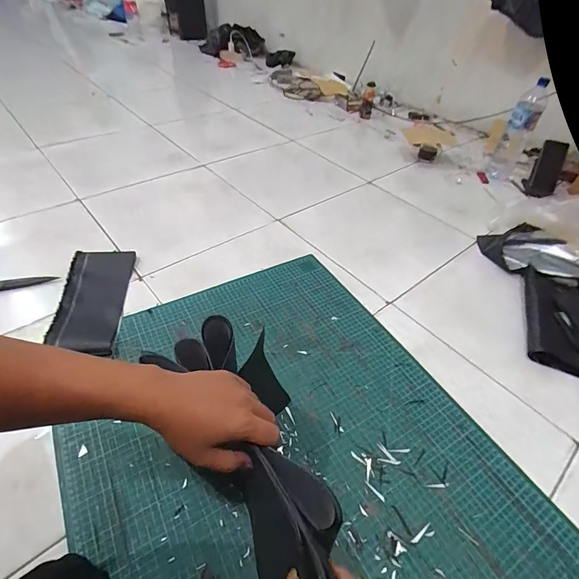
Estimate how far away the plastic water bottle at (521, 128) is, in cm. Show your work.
Edge pixels: (546, 77), (491, 180)
True span: about 39.3 cm
Apparent span = sqrt((546 - 491)^2 + (180 - 77)^2) = 117 px
Focal length: about 350 px
Distance = focal length * true span / apparent span = 350 * 39.3 / 117 = 117.6 cm
